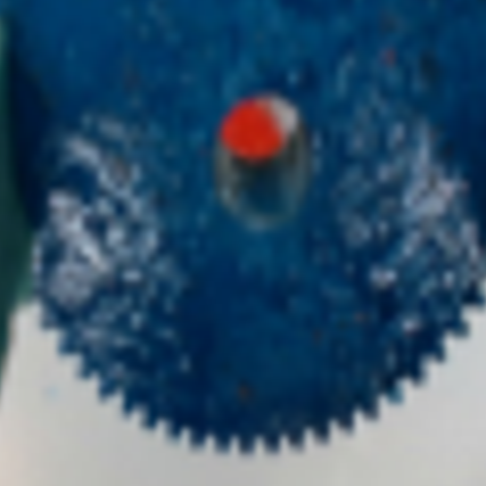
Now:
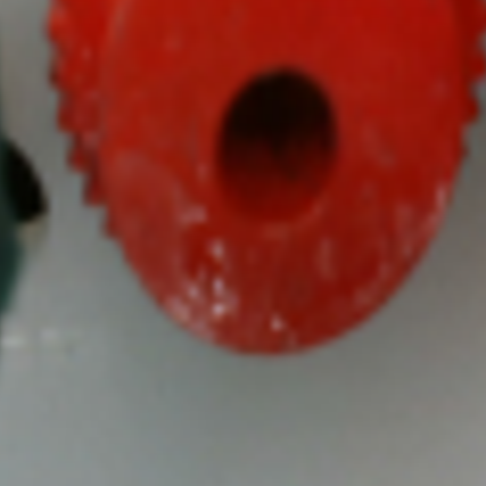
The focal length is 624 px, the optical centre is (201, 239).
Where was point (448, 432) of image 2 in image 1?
out of view
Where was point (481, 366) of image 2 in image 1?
out of view
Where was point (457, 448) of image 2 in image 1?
out of view
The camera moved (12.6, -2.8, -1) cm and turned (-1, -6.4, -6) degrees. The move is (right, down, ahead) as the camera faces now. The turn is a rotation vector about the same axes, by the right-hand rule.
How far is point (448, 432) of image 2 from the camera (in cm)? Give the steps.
Same point in image 1: out of view, so can't triangulate
Depth ≈ 36.9 cm
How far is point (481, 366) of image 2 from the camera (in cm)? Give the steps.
Same point in image 1: out of view, so can't triangulate
Depth ≈ 35.4 cm
